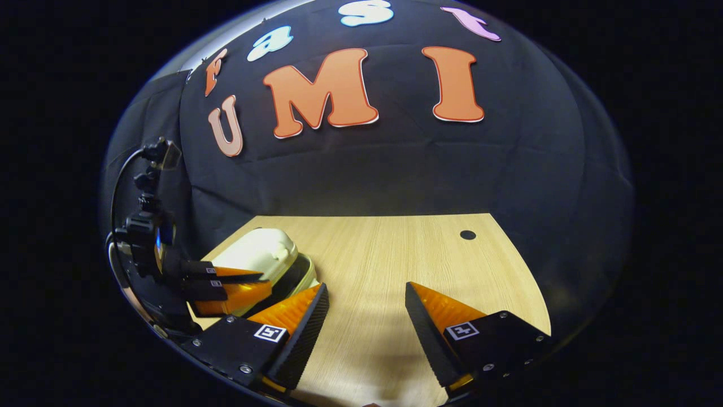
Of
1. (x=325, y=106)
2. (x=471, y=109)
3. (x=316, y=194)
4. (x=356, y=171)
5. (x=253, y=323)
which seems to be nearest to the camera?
(x=253, y=323)

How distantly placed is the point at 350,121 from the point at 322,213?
401 mm

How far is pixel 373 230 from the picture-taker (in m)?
0.584

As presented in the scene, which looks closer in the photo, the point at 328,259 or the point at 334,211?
the point at 328,259

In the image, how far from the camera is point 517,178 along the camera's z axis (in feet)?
1.385

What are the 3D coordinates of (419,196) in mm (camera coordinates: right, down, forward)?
(175, -48, 560)

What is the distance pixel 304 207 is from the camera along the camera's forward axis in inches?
27.31

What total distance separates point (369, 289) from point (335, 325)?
12.4 centimetres

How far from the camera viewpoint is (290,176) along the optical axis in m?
0.612

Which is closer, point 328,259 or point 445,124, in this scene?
point 445,124

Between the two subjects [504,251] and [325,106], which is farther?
[325,106]

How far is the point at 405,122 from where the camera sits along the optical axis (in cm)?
42.2

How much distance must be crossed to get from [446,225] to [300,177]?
0.525 m

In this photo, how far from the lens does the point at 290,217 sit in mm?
736

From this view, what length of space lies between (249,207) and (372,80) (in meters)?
0.805

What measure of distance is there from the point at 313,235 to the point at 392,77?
1.984 ft

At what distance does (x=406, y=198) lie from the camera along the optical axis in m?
0.576

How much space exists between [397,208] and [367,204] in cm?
10.1

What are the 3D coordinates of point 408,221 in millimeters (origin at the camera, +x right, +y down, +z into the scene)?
(144, 46, 593)

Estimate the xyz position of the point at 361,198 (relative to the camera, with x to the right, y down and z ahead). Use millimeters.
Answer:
(-12, -44, 611)

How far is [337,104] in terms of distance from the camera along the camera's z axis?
424mm

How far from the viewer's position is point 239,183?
0.692 meters

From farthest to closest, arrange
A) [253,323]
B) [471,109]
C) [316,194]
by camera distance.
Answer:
[316,194]
[471,109]
[253,323]
